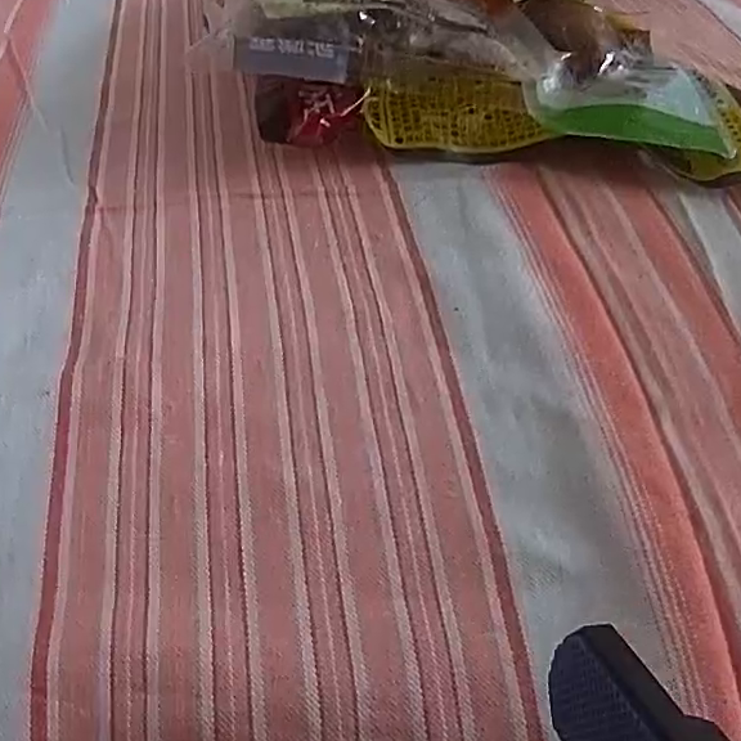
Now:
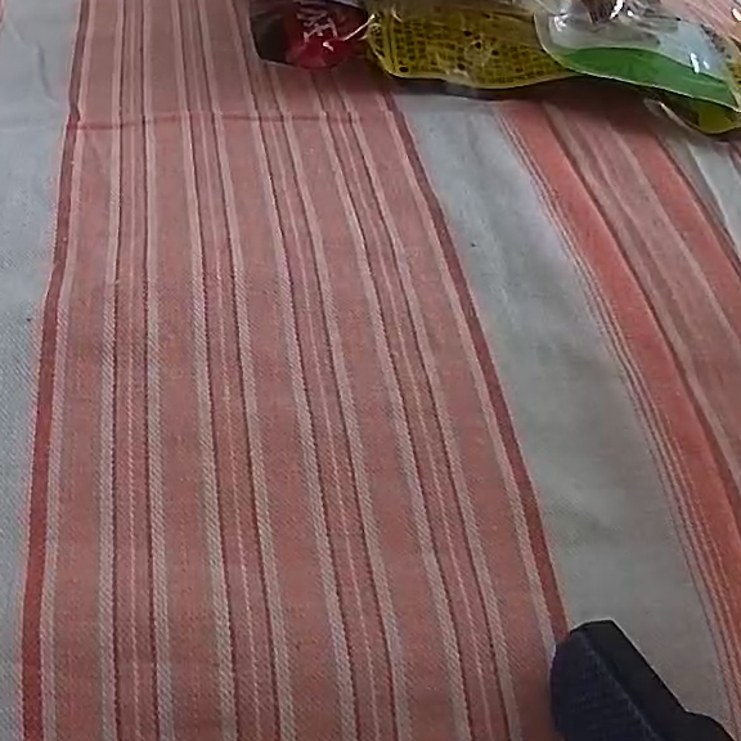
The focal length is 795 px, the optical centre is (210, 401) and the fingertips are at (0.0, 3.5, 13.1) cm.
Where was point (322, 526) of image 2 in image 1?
[301, 574]
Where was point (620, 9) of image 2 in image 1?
[609, 65]
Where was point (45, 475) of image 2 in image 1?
[58, 530]
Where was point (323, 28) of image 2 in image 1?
[321, 106]
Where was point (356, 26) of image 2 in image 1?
[353, 101]
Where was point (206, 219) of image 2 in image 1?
[208, 295]
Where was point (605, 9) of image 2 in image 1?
[593, 67]
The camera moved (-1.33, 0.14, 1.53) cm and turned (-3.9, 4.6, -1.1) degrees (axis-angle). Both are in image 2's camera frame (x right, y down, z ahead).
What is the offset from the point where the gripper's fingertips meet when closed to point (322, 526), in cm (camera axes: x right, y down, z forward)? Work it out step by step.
In image 1: (301, 574)
Lens distortion: small
With the camera's turn undone = (301, 574) rotated by (3.9, -4.6, 1.1) degrees = (233, 518)
Shift in x = 233 − 322 = -89 px
Pixels from centre = 233 − 210 = 23 px
Depth = (focal length × move right − pixels from centre × move ahead) / shift = (795 × (-1.33) − 23 × 1.53) / (-89) = (-1057.35 − 35.19) / (-89) = -1092.54 / (-89) = 12.3 cm
Right of the camera = (x − centre x) × depth / focal length = (322 − 210) × 12.3 / 795 = 1.7 cm
Down from the camera = (y − centre y) × depth / focal length = (526 − 401) × 12.3 / 795 = 1.9 cm
From the fingertips = (right, down, depth) − fingertips = (1.7, 1.9, 12.3) − (0.0, 3.5, 13.1) = (1.7, -1.6, -0.8) cm
If I closed now, would that point be between the fingertips? maybe
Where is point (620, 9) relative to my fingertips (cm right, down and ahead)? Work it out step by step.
In image 1: (609, 65)
Lens distortion: too large to triangulate
Depth by eye ≈ 18.6 cm
Right of the camera ≈ 11.8 cm
Down from the camera ≈ -11.3 cm
From the fingertips = (right, down, depth) − fingertips = (11.8, -11.3, 18.6) − (0.0, 3.5, 13.1) = (11.8, -14.8, 5.5) cm
If I closed now, would that point be between the fingertips? no
